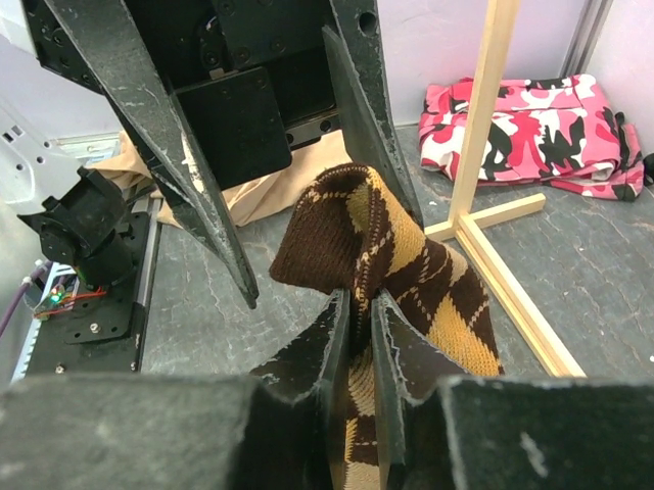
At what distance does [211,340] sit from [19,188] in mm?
235

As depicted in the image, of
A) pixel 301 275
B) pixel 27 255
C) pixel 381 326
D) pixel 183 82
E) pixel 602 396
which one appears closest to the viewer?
pixel 602 396

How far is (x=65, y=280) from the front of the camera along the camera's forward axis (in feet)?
1.88

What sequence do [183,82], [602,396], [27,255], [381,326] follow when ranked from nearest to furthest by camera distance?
[602,396]
[381,326]
[183,82]
[27,255]

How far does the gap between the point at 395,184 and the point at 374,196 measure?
2.6 centimetres

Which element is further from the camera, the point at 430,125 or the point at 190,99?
the point at 430,125

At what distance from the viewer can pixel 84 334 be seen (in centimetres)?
51.7

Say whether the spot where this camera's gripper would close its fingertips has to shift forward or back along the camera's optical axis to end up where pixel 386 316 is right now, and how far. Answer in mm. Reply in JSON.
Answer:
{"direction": "back", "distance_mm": 37}

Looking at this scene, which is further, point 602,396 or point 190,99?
point 190,99

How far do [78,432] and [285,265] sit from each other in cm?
11.0

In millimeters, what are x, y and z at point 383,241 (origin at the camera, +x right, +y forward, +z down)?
(18, 135, -1)

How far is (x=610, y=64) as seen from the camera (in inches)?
27.18

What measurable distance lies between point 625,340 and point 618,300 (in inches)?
2.13

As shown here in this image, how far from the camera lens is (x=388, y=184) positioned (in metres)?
0.16

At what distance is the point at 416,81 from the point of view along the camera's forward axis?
77.3 centimetres

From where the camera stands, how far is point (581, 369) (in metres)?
0.45

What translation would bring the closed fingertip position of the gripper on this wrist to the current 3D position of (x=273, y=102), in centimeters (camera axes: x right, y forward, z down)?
(-3.4, 3.9, -7.7)

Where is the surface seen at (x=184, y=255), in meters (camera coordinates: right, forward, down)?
(-0.185, 0.598, 0.014)

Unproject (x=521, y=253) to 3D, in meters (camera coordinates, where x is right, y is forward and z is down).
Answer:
(0.253, 0.553, 0.011)

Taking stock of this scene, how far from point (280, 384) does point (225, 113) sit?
139mm

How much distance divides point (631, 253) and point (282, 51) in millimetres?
554

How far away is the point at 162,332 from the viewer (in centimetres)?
52.5

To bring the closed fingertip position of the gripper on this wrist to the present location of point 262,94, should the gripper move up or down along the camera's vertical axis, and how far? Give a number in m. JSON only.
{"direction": "up", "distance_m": 0.079}

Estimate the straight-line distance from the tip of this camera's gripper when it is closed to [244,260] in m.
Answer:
0.04

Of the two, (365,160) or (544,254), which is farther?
(544,254)

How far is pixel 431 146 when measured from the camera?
65.3cm

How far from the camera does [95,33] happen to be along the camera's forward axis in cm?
14.3
